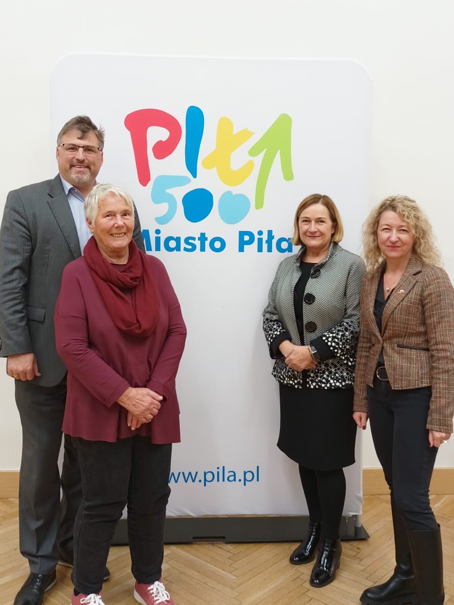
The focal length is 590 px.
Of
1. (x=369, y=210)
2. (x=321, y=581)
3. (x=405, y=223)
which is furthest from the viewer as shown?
(x=369, y=210)

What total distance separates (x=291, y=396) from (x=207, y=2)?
2015mm

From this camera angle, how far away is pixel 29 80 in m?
2.94

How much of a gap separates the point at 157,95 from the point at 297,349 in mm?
1284

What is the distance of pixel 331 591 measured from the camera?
8.01 ft

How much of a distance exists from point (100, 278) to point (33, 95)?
4.87 feet

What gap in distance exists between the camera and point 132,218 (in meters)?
2.03

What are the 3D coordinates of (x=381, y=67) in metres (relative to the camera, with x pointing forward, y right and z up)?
(3.05, 0.82, 1.25)

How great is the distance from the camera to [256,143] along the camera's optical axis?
263 cm

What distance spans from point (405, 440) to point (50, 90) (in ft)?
6.71

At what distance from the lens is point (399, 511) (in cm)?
227

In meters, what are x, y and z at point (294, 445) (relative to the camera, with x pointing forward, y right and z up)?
(2.49, 0.28, -0.60)

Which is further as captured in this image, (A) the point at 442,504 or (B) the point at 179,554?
(A) the point at 442,504

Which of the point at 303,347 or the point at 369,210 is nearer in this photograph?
the point at 303,347

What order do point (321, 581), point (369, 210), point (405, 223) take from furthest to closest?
point (369, 210)
point (321, 581)
point (405, 223)

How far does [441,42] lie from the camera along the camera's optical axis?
3.07 m

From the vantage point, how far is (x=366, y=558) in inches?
106

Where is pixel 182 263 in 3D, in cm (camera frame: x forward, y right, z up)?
(267, -20, 18)

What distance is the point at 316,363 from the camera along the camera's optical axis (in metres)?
2.38

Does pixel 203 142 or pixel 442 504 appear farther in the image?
pixel 442 504

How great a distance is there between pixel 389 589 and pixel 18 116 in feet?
9.05

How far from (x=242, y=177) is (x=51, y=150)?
892 mm

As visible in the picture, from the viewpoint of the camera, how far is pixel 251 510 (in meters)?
2.83
